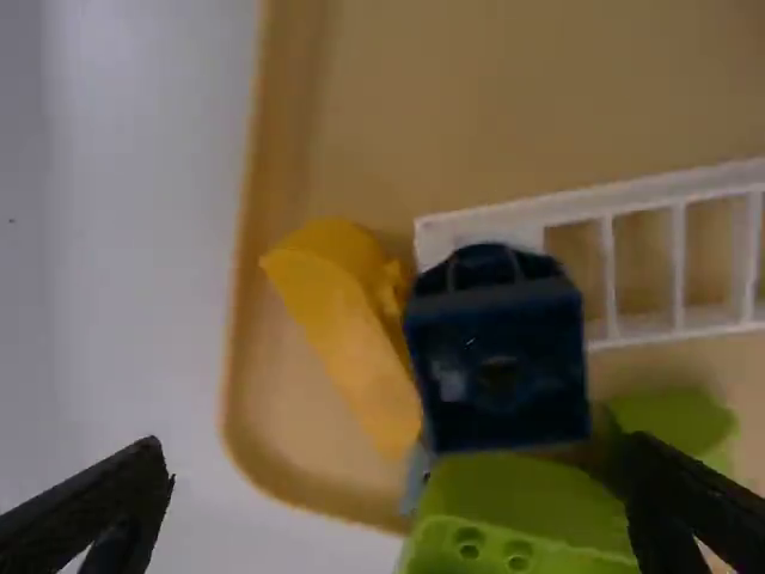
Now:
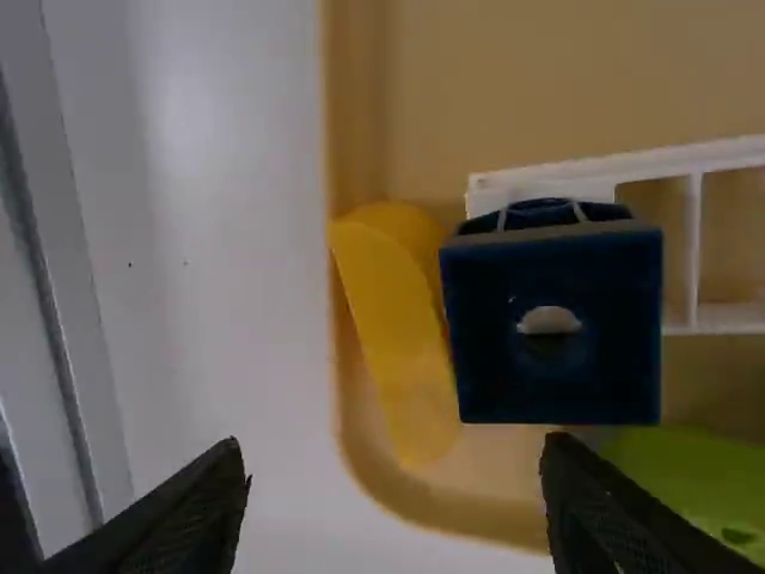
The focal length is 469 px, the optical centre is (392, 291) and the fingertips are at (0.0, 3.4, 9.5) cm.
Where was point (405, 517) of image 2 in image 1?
[277, 497]
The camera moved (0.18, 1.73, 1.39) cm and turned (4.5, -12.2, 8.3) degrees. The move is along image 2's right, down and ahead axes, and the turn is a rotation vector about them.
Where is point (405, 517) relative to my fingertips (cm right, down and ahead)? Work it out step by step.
In image 1: (277, 497)
Lens distortion: small
Corrected for the turn = (277, 497) rotated by (-4.5, 12.2, -8.3) degrees = (410, 545)
Parallax in y = 545 - 517 = 28 px
Pixels from centre = 545 - 291 = 254 px
Depth = (focal length × move down - pixels from centre × move ahead) / parallax = (469 × 1.73 - 254 × 1.39) / 28 = (811.37 - 353.06) / 28 = 458.31 / 28 = 16.4 cm
Right of the camera = (x - centre x) × depth / focal length = (405 - 392) × 16.4 / 469 = 0.5 cm
Down from the camera = (y - centre y) × depth / focal length = (517 - 291) × 16.4 / 469 = 7.9 cm
Offset = (right, down, depth) - fingertips = (0.5, 7.9, 16.4) - (0.0, 3.4, 9.5) = (0.5, 4.5, 6.9) cm
Between the fingers? no
